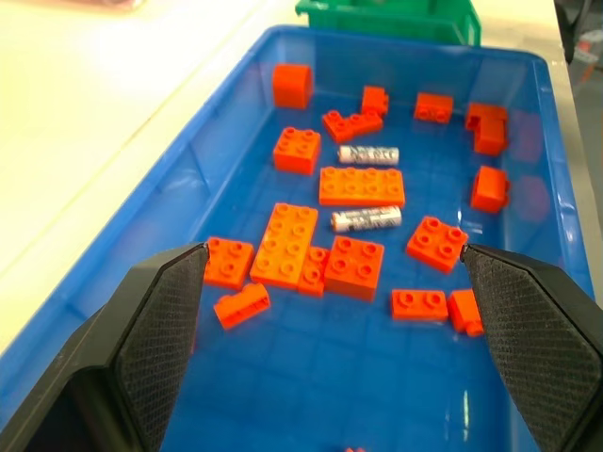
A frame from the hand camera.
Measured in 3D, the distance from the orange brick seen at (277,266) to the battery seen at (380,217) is 3 inches.
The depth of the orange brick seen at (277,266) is 9 inches.
